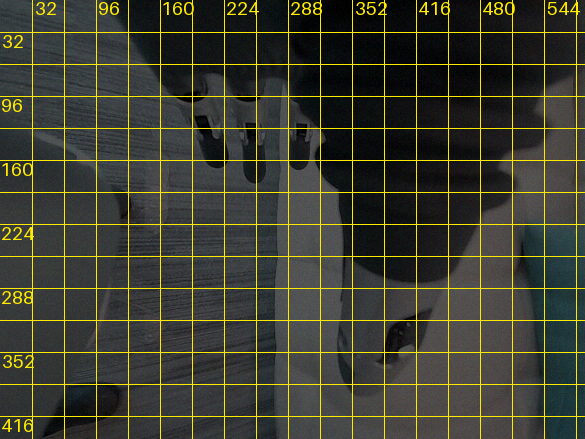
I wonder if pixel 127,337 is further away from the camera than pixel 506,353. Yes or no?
yes

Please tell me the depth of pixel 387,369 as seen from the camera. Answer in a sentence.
It's 8.3 cm away.

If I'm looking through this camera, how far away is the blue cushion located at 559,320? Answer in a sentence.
Its depth is about 42.3 cm.

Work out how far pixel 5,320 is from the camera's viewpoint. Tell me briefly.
Approximately 9.4 cm.

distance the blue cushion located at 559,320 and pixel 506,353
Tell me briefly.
Roughly 10.4 cm in a straight line.

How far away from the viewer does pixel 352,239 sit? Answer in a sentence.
The depth is 6.6 cm.

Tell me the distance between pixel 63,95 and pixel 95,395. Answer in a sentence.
It's about 53.1 cm.

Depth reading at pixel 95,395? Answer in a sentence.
It's about 49.0 cm away.

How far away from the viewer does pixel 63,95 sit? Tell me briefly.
Roughly 48.5 cm from the viewpoint.

